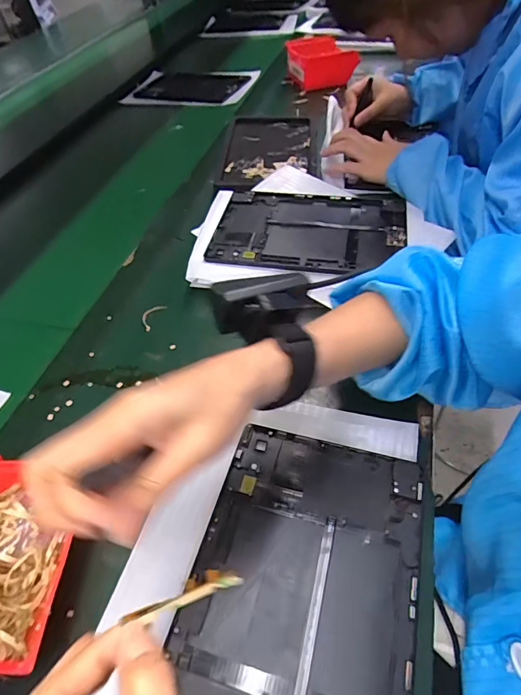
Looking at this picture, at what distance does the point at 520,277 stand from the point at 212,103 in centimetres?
83.6

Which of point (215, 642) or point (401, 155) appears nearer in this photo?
point (215, 642)

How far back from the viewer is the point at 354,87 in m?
0.741

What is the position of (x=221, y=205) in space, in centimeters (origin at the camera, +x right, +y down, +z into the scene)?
(-5.4, -19.7, 59.4)

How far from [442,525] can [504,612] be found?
248 mm

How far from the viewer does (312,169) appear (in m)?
0.667

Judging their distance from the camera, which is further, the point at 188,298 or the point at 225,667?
the point at 188,298

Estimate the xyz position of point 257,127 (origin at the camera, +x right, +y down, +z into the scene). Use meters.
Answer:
(-0.004, -0.390, 0.757)

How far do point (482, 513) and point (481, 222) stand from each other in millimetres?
368

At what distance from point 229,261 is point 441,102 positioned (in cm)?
54.5

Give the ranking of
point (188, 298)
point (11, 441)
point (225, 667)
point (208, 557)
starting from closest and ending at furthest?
1. point (225, 667)
2. point (208, 557)
3. point (11, 441)
4. point (188, 298)

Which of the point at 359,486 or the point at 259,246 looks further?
the point at 259,246

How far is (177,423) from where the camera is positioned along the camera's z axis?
213mm

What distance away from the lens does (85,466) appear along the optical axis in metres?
0.200

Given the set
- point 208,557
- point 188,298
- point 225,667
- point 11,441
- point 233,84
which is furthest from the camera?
point 233,84

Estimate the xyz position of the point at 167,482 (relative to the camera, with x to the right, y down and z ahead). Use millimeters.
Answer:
(-45, 65, 210)

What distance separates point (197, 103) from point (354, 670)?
0.977 meters

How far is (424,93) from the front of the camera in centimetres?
76.2

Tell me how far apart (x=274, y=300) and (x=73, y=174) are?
101.6 cm

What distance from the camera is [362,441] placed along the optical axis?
14.72 inches

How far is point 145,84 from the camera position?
41.65 inches

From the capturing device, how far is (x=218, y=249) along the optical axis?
0.529 m

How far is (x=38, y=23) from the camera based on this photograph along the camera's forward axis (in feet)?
5.745
